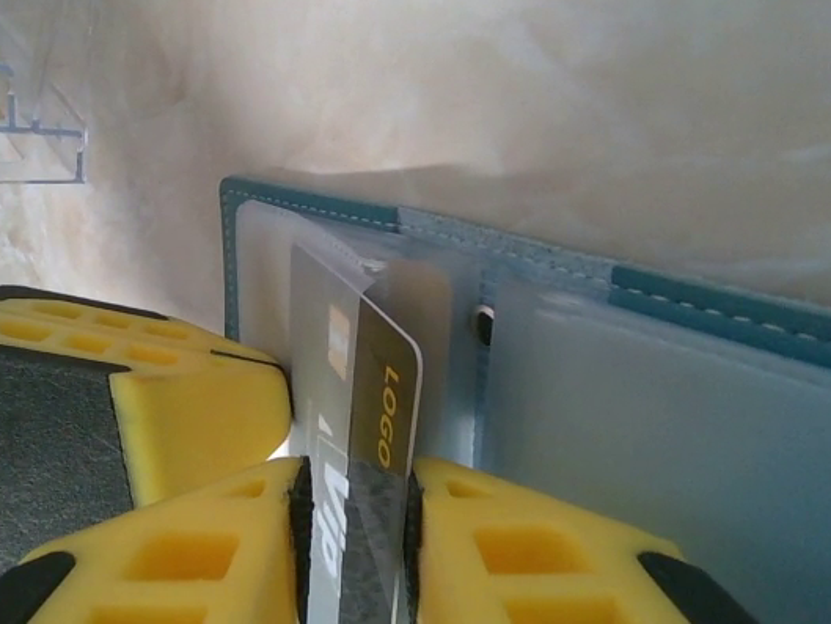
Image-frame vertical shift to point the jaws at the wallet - Up.
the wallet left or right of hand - Right.
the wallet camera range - 7.7 cm.
